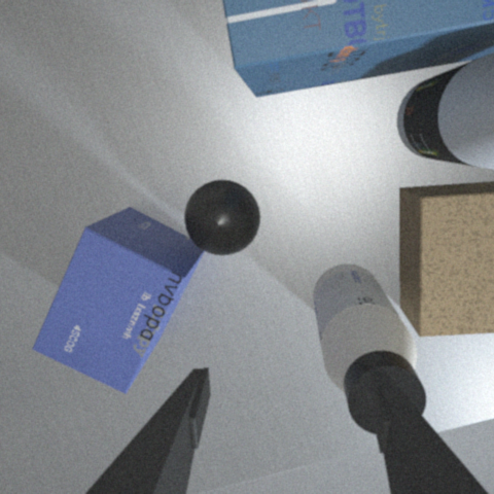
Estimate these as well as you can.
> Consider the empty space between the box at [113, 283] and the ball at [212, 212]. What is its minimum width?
0.4 cm
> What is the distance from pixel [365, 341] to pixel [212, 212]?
10.1 cm
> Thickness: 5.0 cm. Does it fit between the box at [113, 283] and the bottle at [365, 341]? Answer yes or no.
Yes
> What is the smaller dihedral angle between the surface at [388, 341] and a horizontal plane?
70°
